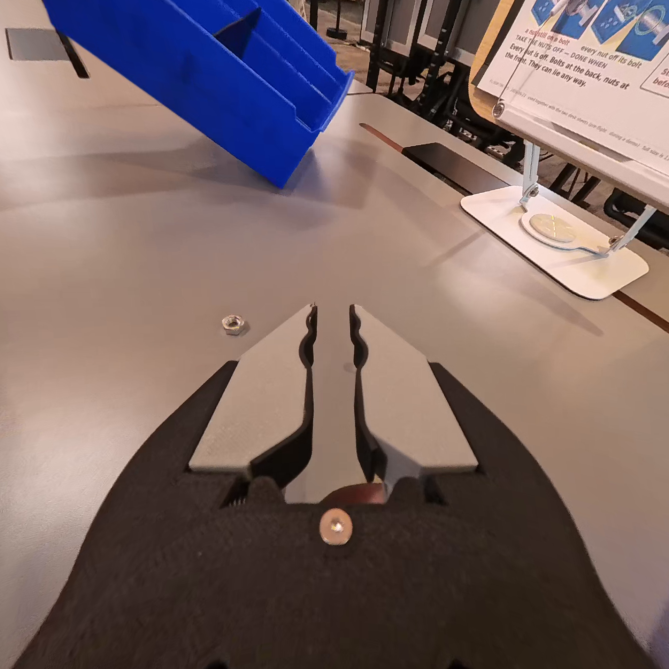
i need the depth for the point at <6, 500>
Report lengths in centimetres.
Approximately 15.8 cm.

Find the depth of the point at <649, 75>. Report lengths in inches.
Looks like 8.9 in.

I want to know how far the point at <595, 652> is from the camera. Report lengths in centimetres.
3.8 cm.

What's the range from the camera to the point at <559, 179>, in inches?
Close to 79.5 in.

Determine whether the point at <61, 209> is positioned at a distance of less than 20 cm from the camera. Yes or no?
No

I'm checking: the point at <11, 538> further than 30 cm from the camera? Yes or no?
No

